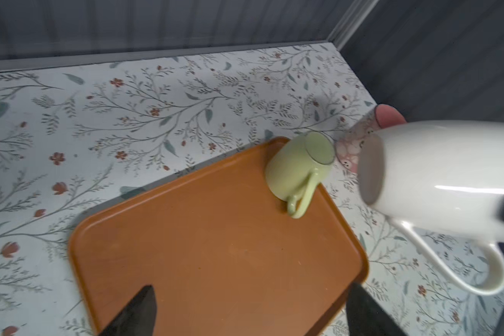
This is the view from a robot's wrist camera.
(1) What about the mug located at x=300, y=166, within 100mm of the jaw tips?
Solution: No
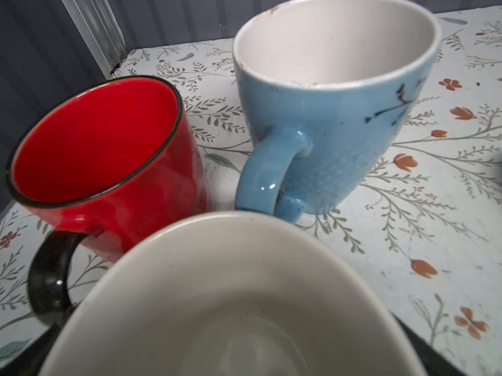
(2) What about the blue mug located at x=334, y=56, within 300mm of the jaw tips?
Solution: Yes
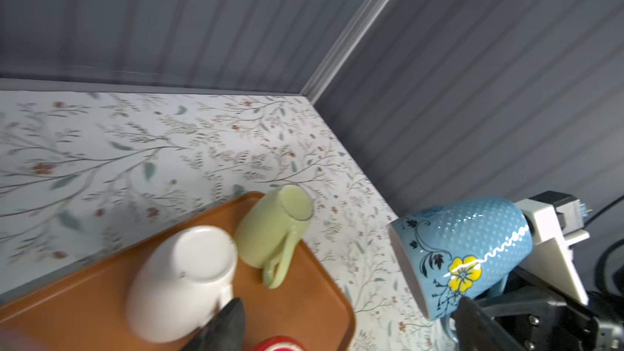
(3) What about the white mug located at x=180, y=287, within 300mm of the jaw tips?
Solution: Yes
